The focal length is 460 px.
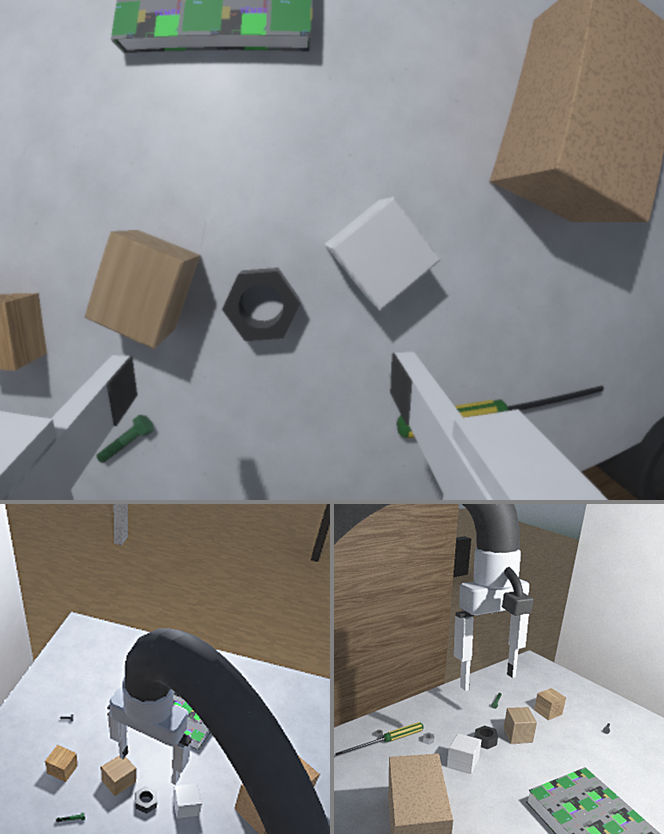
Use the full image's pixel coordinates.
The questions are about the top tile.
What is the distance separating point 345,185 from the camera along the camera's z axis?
273 mm

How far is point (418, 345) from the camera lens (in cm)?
28.3

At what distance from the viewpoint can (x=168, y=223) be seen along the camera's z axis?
10.40 inches

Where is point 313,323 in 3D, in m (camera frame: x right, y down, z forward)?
(-0.011, 0.045, 0.276)

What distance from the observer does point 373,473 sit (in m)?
0.287

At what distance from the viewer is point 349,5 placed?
0.872ft

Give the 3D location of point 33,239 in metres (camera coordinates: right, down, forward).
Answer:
(-0.195, -0.005, 0.256)

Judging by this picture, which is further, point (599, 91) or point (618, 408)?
point (618, 408)

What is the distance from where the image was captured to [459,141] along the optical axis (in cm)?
27.8

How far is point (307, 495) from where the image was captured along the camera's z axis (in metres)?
0.283

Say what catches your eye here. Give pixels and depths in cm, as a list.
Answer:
- nut (252,325): 25.7 cm
- block (141,285): 21.9 cm
- bolt (126,438): 26.0 cm
- box (590,107): 20.1 cm
- cube (382,252): 23.5 cm

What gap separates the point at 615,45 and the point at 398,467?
292mm

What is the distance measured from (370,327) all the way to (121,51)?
238 mm

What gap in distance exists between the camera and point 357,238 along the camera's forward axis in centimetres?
23.3

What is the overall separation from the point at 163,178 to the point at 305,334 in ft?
0.422

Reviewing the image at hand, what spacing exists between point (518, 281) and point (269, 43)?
0.219 metres
